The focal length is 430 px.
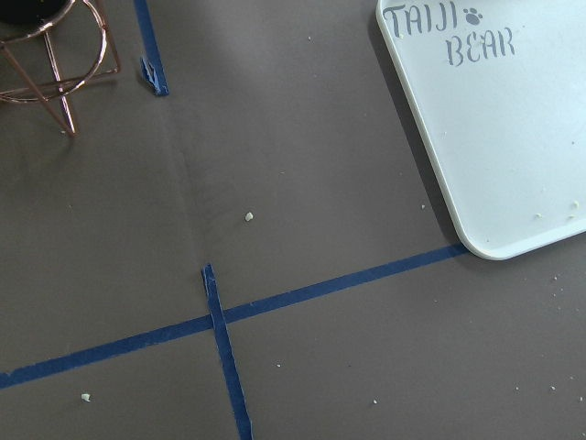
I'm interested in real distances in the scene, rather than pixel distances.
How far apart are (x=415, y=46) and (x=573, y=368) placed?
12.34 inches

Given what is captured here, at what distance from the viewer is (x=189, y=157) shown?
0.326 m

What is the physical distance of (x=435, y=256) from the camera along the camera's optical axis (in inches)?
13.87

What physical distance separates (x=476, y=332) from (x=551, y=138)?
8.00 inches

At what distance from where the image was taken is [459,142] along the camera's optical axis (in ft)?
1.247

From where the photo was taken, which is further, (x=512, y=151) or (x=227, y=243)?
(x=512, y=151)

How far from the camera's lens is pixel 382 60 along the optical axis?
383mm

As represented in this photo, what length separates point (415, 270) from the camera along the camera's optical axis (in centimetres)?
34.6

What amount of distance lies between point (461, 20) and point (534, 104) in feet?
0.351

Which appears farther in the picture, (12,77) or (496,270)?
(496,270)

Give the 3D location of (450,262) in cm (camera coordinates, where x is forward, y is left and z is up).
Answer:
(35.4, -13.1, -3.3)

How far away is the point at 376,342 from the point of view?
32.6cm

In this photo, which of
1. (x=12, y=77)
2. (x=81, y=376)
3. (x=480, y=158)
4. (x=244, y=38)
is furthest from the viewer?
(x=480, y=158)

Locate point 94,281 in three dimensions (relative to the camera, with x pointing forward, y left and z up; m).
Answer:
(0.292, 0.136, -0.041)

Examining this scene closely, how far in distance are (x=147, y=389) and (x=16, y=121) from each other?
0.210 meters

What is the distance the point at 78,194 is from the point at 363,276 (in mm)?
220

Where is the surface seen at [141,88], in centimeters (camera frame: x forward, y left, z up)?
(32.9, 11.7, 10.4)

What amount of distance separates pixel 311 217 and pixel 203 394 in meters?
0.150

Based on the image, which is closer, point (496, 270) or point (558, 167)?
point (496, 270)

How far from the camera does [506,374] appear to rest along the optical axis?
0.344m

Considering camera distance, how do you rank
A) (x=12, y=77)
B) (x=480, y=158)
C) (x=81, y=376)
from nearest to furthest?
1. (x=81, y=376)
2. (x=12, y=77)
3. (x=480, y=158)

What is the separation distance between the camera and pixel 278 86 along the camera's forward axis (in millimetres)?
355

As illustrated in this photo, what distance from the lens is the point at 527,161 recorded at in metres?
0.392
